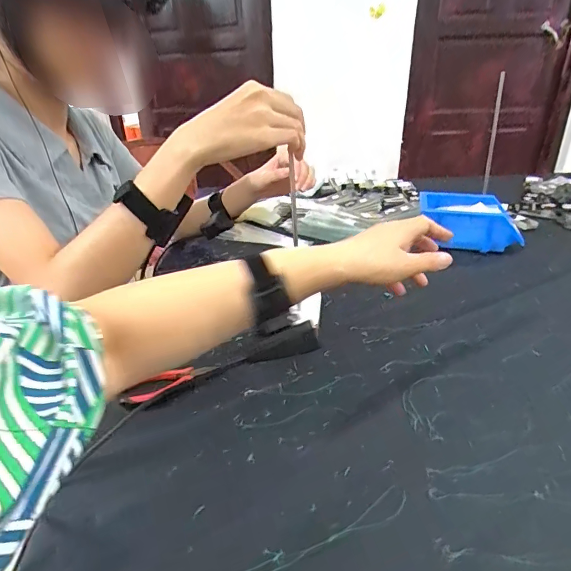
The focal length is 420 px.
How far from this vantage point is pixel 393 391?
1.519 feet

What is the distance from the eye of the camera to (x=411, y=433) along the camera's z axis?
41.5 cm

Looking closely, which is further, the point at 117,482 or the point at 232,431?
the point at 232,431

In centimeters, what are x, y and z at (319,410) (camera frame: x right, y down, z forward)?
(3.6, 13.5, 44.7)

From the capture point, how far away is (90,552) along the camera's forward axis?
32.5 centimetres

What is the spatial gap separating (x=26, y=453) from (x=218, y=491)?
0.661 ft

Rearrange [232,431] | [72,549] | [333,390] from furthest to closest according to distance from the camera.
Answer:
[333,390] > [232,431] > [72,549]

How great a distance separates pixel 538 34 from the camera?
1.95 metres

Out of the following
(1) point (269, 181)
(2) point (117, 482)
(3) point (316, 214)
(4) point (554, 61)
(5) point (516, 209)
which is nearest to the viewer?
(2) point (117, 482)

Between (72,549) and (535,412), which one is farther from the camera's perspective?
(535,412)

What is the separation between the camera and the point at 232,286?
34.5 cm

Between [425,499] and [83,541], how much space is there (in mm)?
284

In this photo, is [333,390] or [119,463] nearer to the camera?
[119,463]

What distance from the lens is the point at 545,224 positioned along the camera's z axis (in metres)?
0.89

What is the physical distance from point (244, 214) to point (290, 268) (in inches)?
22.35

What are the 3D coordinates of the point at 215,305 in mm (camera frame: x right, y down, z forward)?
(-58, 16, 342)

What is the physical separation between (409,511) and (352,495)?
48mm

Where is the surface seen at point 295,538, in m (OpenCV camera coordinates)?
(0.008, 0.202, 0.331)

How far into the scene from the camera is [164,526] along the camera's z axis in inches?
13.53

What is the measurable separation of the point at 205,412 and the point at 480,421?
0.953ft

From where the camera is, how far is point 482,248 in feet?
2.54

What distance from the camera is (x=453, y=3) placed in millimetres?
1862

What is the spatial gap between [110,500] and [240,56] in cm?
196.0
